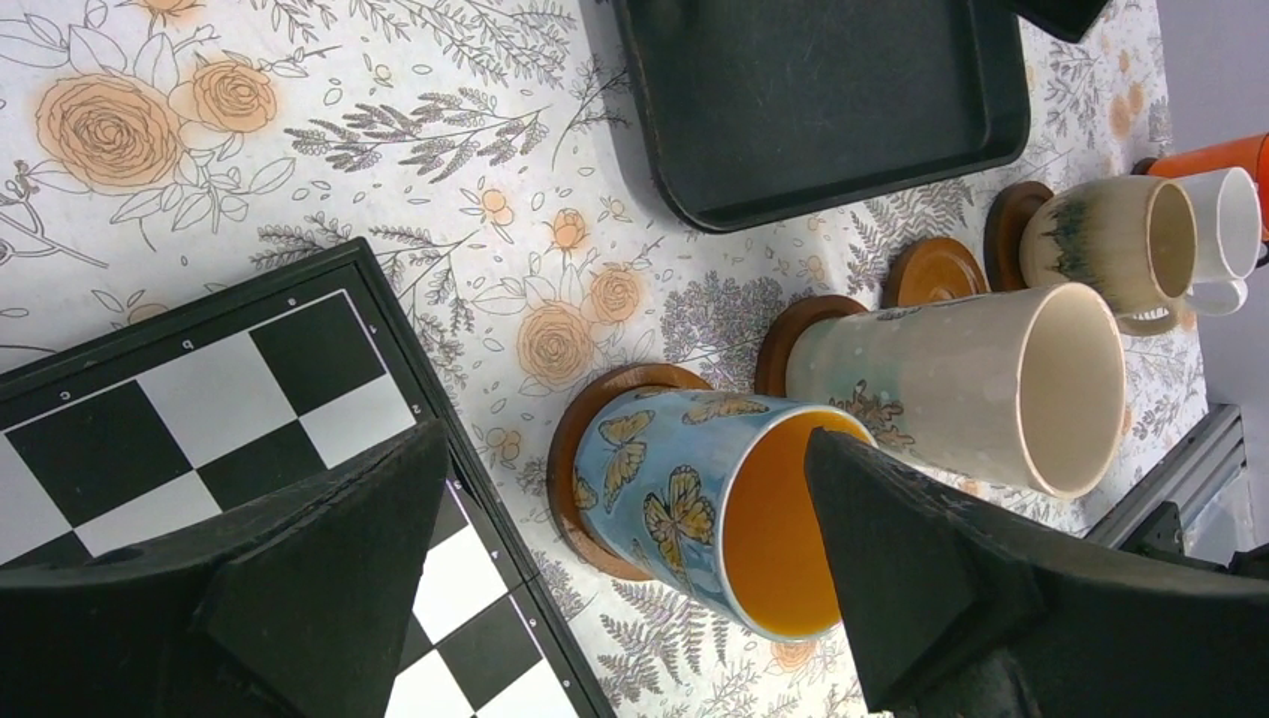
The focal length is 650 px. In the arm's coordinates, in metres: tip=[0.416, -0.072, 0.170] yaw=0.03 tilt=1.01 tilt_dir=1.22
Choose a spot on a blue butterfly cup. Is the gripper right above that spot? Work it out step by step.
Blue butterfly cup: at (689, 477)
Spot straight below the gripper: (452, 419)
Offset right in the image ≈ 0.054 m
Offset up in the image ≈ -0.017 m
Image right, in the arm's axes = (cos(yaw), sin(yaw)) = (cos(0.03), sin(0.03)) = (1.000, 0.030)
Image up, in the arm's axes = (-sin(yaw), cos(yaw)) = (-0.030, 1.000)
Move = offset right × image right + offset up × image up = 0.054 × (1.000, 0.030) + (-0.017) × (-0.030, 1.000) = (0.055, -0.015) m
Goal = tip + move = (0.416, -0.072) + (0.055, -0.015) = (0.471, -0.087) m
Distance to move = √(0.055² + (-0.015)²) = 0.057 m
Lined up (within 0.02 m)? 0.057 ≥ 0.02, so no
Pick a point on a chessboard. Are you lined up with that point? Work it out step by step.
Chessboard: at (178, 418)
Spot straight below the gripper: (452, 419)
Offset right in the image ≈ -0.098 m
Offset up in the image ≈ 0.003 m
Image right, in the arm's axes = (cos(yaw), sin(yaw)) = (cos(0.03), sin(0.03)) = (1.000, 0.030)
Image up, in the arm's axes = (-sin(yaw), cos(yaw)) = (-0.030, 1.000)
Move = offset right × image right + offset up × image up = -0.098 × (1.000, 0.030) + 0.003 × (-0.030, 1.000) = (-0.098, 0.000) m
Goal = tip + move = (0.416, -0.072) + (-0.098, 0.000) = (0.318, -0.072) m
Distance to move = √((-0.098)² + 0.000²) = 0.098 m
Lined up (within 0.02 m)? 0.098 ≥ 0.02, so no
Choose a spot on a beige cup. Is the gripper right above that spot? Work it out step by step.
Beige cup: at (1112, 235)
Spot straight below the gripper: (452, 419)
Offset right in the image ≈ 0.412 m
Offset up in the image ≈ 0.116 m
Image right, in the arm's axes = (cos(yaw), sin(yaw)) = (cos(0.03), sin(0.03)) = (1.000, 0.030)
Image up, in the arm's axes = (-sin(yaw), cos(yaw)) = (-0.030, 1.000)
Move = offset right × image right + offset up × image up = 0.412 × (1.000, 0.030) + 0.116 × (-0.030, 1.000) = (0.409, 0.128) m
Goal = tip + move = (0.416, -0.072) + (0.409, 0.128) = (0.825, 0.056) m
Distance to move = √(0.409² + 0.128²) = 0.429 m
Lined up (within 0.02 m)? 0.429 ≥ 0.02, so no
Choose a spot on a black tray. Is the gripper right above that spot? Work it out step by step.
Black tray: at (822, 103)
Spot straight below the gripper: (452, 419)
Offset right in the image ≈ 0.222 m
Offset up in the image ≈ 0.189 m
Image right, in the arm's axes = (cos(yaw), sin(yaw)) = (cos(0.03), sin(0.03)) = (1.000, 0.030)
Image up, in the arm's axes = (-sin(yaw), cos(yaw)) = (-0.030, 1.000)
Move = offset right × image right + offset up × image up = 0.222 × (1.000, 0.030) + 0.189 × (-0.030, 1.000) = (0.216, 0.196) m
Goal = tip + move = (0.416, -0.072) + (0.216, 0.196) = (0.632, 0.124) m
Distance to move = √(0.216² + 0.196²) = 0.292 m
Lined up (within 0.02 m)? 0.292 ≥ 0.02, so no
